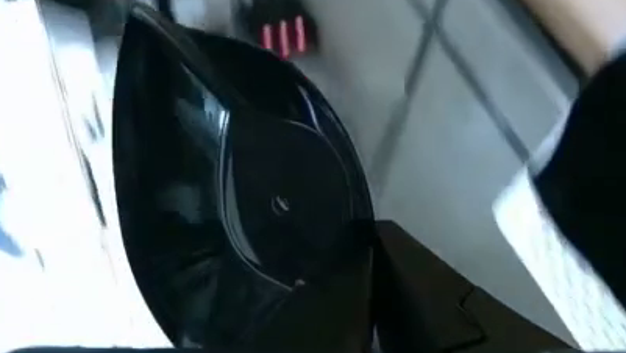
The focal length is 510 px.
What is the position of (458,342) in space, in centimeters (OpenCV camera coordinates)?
(1.7, 2.0, 6.0)

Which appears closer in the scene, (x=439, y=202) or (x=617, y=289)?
(x=617, y=289)

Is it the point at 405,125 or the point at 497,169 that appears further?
the point at 405,125

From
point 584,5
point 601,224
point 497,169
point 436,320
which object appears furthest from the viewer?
point 497,169

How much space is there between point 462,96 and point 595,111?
78.83 inches

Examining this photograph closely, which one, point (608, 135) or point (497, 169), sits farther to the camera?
point (497, 169)

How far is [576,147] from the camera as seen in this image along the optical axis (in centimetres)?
17.6

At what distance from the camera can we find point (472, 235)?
248.2 cm

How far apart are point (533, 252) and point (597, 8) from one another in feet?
0.61

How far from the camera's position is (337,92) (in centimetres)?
356.9

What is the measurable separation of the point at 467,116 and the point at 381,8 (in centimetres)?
75.9

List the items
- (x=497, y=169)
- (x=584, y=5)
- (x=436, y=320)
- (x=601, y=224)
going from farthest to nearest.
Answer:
(x=497, y=169)
(x=584, y=5)
(x=601, y=224)
(x=436, y=320)

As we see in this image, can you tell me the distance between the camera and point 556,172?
0.608ft

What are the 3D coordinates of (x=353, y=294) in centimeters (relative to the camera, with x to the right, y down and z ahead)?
(0.6, 1.7, 7.2)

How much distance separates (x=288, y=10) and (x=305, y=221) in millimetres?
3566

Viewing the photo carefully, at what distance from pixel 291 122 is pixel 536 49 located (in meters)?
0.33

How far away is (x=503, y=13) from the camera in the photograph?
41.1 cm

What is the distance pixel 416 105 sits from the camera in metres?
2.52

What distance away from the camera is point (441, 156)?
8.129 ft

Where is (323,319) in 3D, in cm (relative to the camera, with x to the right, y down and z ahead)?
(0.1, 1.8, 6.5)

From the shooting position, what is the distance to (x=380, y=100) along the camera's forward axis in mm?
2935

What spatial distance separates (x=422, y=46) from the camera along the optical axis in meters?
2.22

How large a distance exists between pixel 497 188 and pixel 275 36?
6.517 ft
